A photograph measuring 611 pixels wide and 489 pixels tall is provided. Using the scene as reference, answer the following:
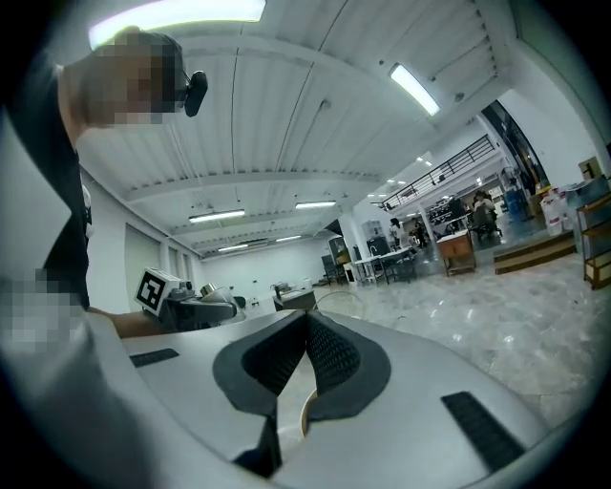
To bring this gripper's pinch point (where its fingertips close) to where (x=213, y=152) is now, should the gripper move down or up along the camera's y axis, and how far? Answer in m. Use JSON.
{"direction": "up", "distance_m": 1.301}

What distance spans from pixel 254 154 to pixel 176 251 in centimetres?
430.6

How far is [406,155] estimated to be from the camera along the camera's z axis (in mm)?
2830

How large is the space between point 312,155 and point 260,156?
93.6cm

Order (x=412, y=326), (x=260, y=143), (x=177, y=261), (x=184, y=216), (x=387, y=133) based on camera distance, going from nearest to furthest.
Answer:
(x=412, y=326), (x=260, y=143), (x=387, y=133), (x=184, y=216), (x=177, y=261)

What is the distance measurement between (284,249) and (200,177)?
11.694 feet

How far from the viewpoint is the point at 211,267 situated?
14.604ft

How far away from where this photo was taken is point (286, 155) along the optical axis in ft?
7.32

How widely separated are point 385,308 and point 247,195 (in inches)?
142.15

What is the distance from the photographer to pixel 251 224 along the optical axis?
447.8 centimetres

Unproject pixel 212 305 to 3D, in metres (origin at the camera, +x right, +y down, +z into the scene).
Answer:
(-0.144, 0.102, 0.189)

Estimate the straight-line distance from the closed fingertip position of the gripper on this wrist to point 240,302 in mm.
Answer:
207

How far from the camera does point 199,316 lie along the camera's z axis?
0.573 feet

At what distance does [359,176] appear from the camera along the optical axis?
330.0 centimetres

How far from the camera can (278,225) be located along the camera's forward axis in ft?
16.19

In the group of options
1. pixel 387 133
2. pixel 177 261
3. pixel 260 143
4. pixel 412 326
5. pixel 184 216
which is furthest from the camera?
pixel 177 261

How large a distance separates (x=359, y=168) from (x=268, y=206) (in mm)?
2570

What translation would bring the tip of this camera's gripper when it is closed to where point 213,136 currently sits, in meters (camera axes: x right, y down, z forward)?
(-1.180, -1.384, 1.325)

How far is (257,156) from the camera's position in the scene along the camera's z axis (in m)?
2.05

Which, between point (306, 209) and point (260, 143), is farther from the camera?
point (306, 209)

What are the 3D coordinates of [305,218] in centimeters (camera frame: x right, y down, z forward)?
(-2.5, -75.9, 508.3)

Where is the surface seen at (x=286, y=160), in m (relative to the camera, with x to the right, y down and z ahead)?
(-0.335, -1.399, 2.371)

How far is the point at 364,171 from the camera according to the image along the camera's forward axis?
131.80 inches

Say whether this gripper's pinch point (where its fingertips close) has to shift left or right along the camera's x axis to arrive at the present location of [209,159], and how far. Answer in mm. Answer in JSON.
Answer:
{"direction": "left", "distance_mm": 1430}

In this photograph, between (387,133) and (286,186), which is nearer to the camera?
(387,133)

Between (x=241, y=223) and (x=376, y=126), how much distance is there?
4.03m

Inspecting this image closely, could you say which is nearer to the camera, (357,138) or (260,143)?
(260,143)
